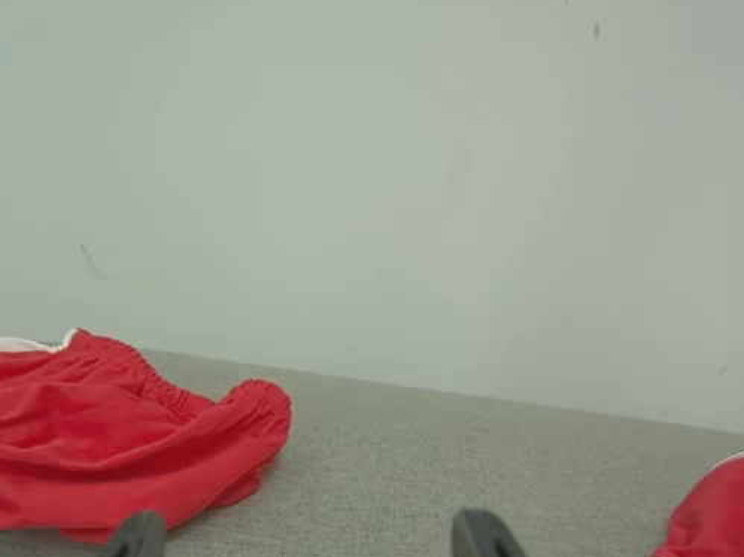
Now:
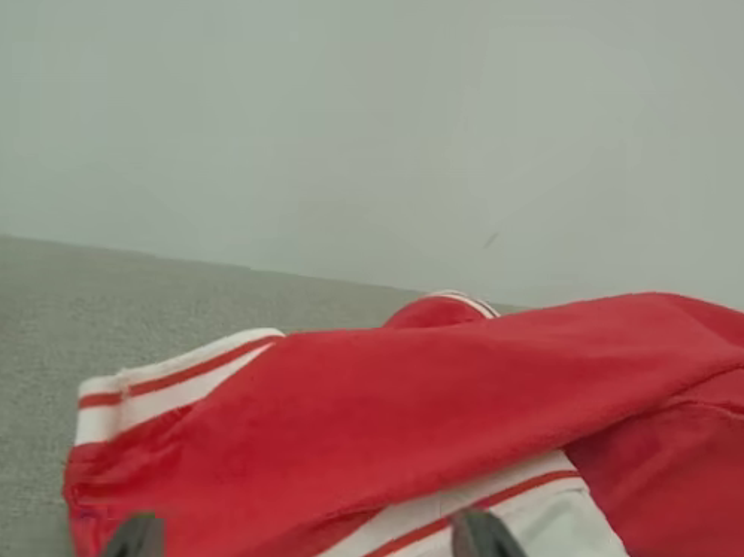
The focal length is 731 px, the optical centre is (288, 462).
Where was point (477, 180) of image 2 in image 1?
[727, 310]
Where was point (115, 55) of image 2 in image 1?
[378, 207]
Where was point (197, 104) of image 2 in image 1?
[449, 247]
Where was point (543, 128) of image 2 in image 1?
out of view
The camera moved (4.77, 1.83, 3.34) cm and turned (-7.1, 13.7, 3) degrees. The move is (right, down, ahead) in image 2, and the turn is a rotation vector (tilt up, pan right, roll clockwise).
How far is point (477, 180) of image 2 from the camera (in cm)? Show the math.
Same point in image 1: (727, 310)
Lens distortion: too large to triangulate
Depth ≈ 60.5 cm
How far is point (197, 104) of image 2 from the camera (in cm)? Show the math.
Same point in image 1: (449, 247)
Lens distortion: small
With the camera's turn undone = (449, 247) rotated by (7.1, -13.7, -3) degrees = (261, 146)
Shift in x = 261 − 197 = 64 px
Pixels from centre = 261 − 288 = -27 px
Depth = (focal length × move right − pixels from centre × move ahead) / shift = (731 × 4.77 − (-27) × 3.34) / 64 = (3486.87 − (-90.18)) / 64 = 3577.05 / 64 = 55.9 cm
